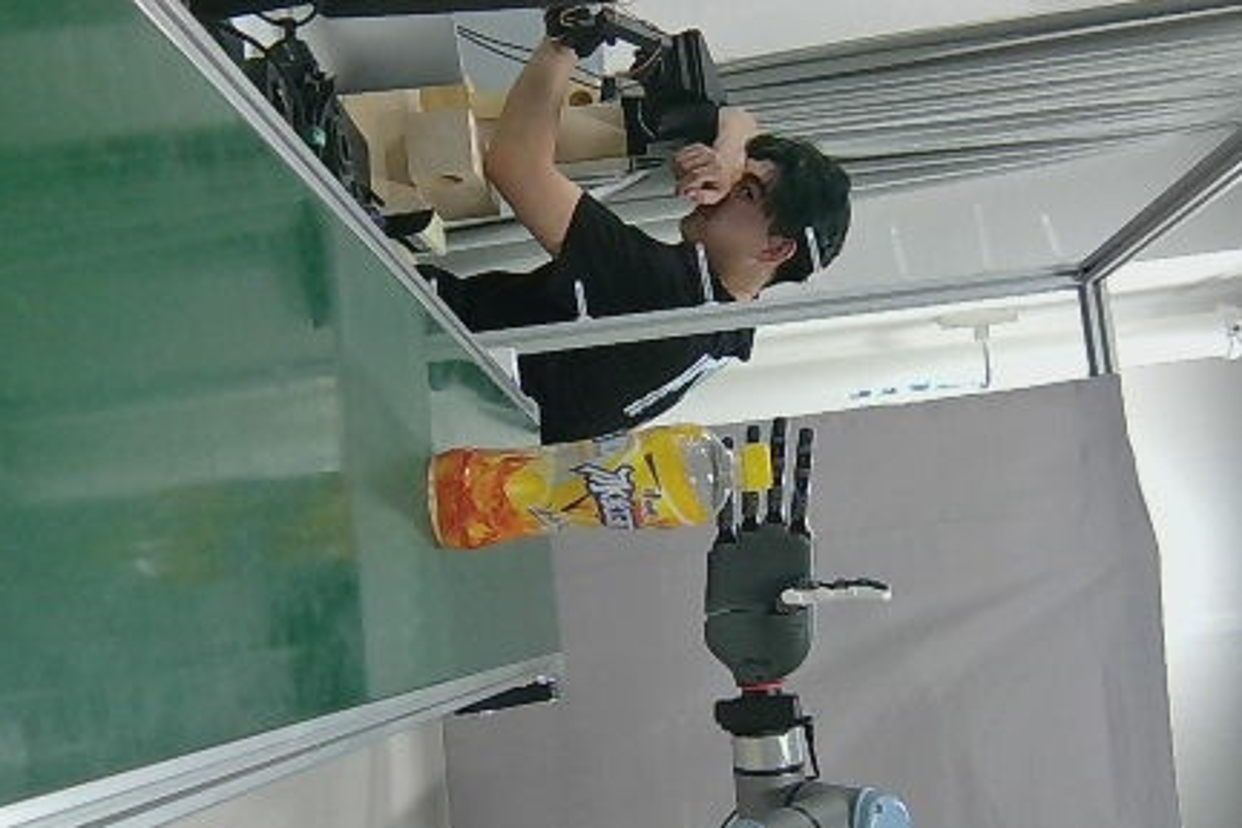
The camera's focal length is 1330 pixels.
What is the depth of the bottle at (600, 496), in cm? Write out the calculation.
Actual span ≈ 5.8 cm
Opposite edges: (595, 441), (604, 527)
Span in pixels = √((604 - 595)² + (527 - 441)²) = 86 px
Distance from the camera = focal length × actual span / span in pixels = 1330 × 5.8 / 86 = 89.7 cm
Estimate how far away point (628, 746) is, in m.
1.691
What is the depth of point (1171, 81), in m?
2.828
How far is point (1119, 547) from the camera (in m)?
1.702
